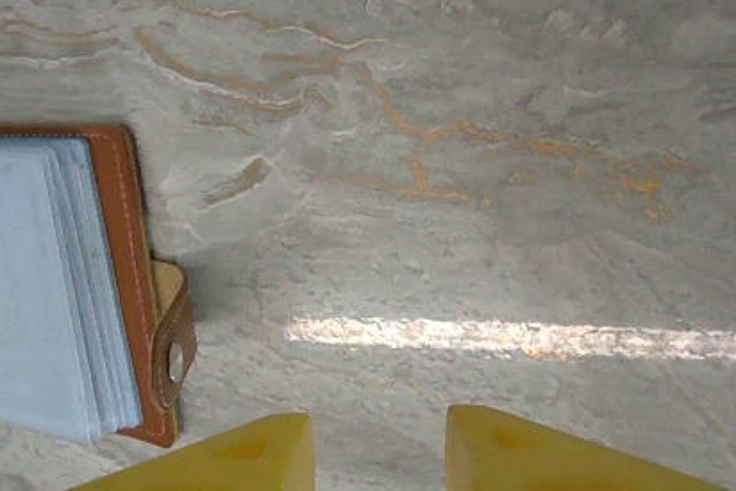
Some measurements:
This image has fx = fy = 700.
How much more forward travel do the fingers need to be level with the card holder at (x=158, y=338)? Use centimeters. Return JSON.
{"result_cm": 9.5}
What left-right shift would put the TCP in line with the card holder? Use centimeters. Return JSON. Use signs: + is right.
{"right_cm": -6.3}
